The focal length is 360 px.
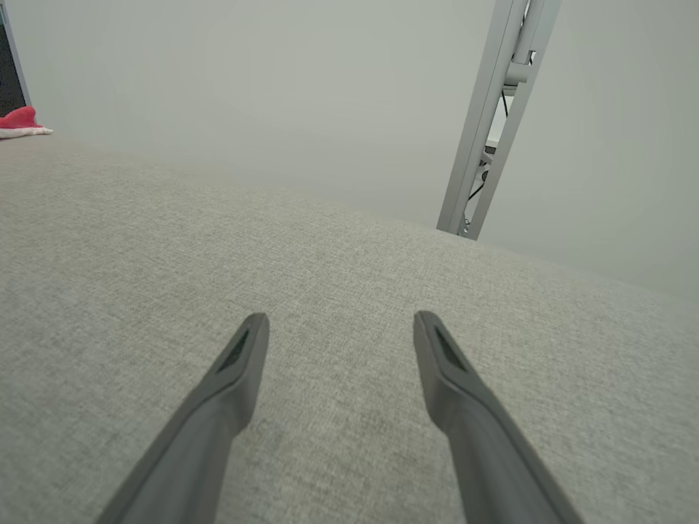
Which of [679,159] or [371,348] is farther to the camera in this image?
[679,159]

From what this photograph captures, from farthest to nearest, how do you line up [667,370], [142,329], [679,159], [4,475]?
[679,159]
[667,370]
[142,329]
[4,475]

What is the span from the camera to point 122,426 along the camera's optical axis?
0.10 metres

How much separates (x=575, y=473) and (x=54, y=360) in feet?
0.57

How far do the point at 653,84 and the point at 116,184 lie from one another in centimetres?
58.6

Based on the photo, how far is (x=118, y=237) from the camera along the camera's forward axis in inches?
7.60

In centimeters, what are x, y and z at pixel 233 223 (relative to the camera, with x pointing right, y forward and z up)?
(-7.6, 23.3, 2.5)

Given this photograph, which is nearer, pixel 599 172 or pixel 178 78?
pixel 599 172

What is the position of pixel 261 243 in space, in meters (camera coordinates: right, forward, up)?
(-0.053, 0.212, 0.011)

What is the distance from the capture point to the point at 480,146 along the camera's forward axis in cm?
54.1

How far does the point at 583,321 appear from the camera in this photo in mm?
192

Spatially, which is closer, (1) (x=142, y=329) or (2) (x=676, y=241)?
(1) (x=142, y=329)

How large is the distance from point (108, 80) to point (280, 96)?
0.41 metres

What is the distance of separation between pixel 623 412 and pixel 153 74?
0.84 metres

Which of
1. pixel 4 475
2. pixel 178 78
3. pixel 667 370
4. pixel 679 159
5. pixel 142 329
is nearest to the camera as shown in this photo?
pixel 4 475

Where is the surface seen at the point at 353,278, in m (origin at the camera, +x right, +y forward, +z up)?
(0.002, 0.192, -0.009)

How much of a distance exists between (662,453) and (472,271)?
0.13 metres

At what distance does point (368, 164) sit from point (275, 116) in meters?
0.18

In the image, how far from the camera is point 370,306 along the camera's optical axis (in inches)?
6.71

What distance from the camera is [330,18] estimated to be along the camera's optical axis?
0.54 meters

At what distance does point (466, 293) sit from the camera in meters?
0.20

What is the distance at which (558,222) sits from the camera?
1.772 ft

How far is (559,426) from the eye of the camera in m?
0.12
